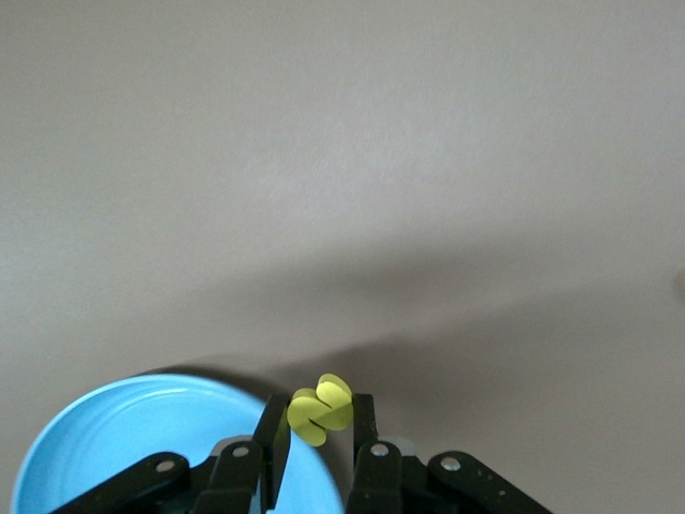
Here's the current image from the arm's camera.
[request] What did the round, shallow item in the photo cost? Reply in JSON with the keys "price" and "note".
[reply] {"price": null, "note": "The photo doesn't show what it cost, so I can't tell."}
[request] How far off is the spot at (502, 150) from whoever took this picture?
[reply] Depth: 8.9 inches.
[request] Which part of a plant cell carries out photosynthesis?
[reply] The chloroplast
[request] how far is the spot at (502, 150) from the spot at (122, 246) in real life
[reply] Looks like 9.0 inches.
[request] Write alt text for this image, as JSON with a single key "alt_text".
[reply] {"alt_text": "A black gripper holding a small yellow object beside a blue plate on a plain pale surface."}
[request] How far away does the blue plate at (128, 439) sit from the point where this was shot?
[reply] Close to 10.0 inches.
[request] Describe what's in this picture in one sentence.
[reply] Two black gripper fingers hold a small, yellow, lobed object near a round blue plate, with soft shadows falling across a plain greyish surface.
[request] In this photo, does the spot at (519, 314) lie less than 7 inches from the point the shot was taken from?
[reply] No.
